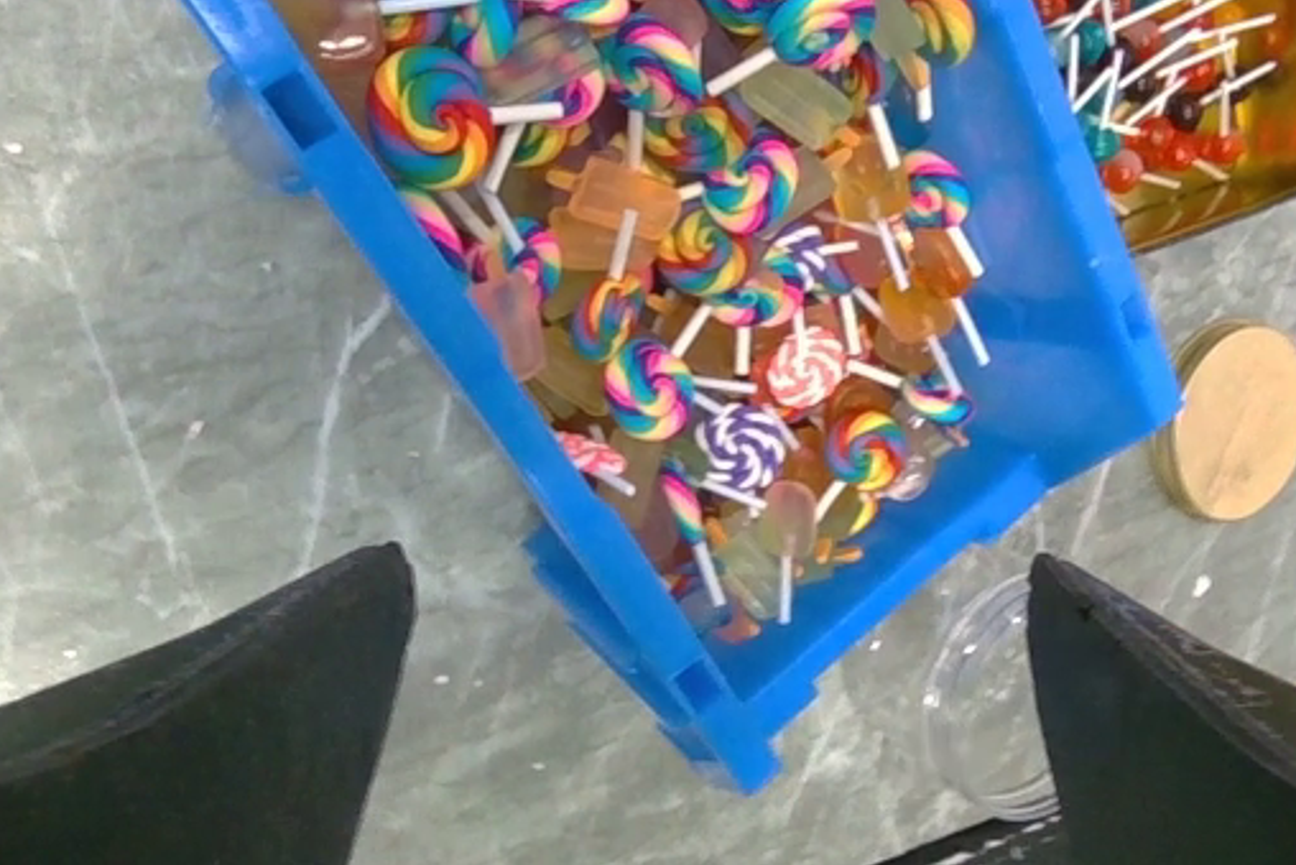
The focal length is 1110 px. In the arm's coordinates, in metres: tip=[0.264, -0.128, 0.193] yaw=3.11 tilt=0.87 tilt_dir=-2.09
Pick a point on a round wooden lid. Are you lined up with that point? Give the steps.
Round wooden lid: pixel (1233, 440)
Where the gripper would land if lowered straight down: (546, 490)
Gap right in the picture ≈ 0.325 m
Gap up in the picture ≈ -0.021 m, ignoring height (the point only appears above the landing spot because of the viewpoint)
Picture right, in the arm's axes = (cos(yaw), sin(yaw)) = (cos(3.11), sin(3.11)) = (-1.000, 0.032)
Picture up, in the arm's axes = (-sin(yaw), cos(yaw)) = (-0.032, -1.000)
Move = gap right × picture right + gap up × picture up = 0.325 × (-1.000, 0.032) + (-0.021) × (-0.032, -1.000) = (-0.324, 0.031) m
Goal = tip + move = (0.264, -0.128) + (-0.324, 0.031) = (-0.060, -0.097) m
Distance to move = √((-0.324)² + 0.031²) = 0.325 m
Lined up (within 0.02 m)? 0.325 ≥ 0.02, so no
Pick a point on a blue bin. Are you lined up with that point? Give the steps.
Blue bin: pixel (1075, 391)
Where the gripper would land if lowered straight down: (546, 490)
Gap right in the picture ≈ 0.159 m
Gap up in the picture ≈ 0.012 m
Picture right, in the arm's axes = (cos(yaw), sin(yaw)) = (cos(3.11), sin(3.11)) = (-1.000, 0.032)
Picture up, in the arm's axes = (-sin(yaw), cos(yaw)) = (-0.032, -1.000)
Move = gap right × picture right + gap up × picture up = 0.159 × (-1.000, 0.032) + 0.012 × (-0.032, -1.000) = (-0.159, -0.007) m
Goal = tip + move = (0.264, -0.128) + (-0.159, -0.007) = (0.105, -0.135) m
Distance to move = √((-0.159)² + (-0.007)²) = 0.159 m
Lined up (within 0.02 m)? 0.159 ≥ 0.02, so no
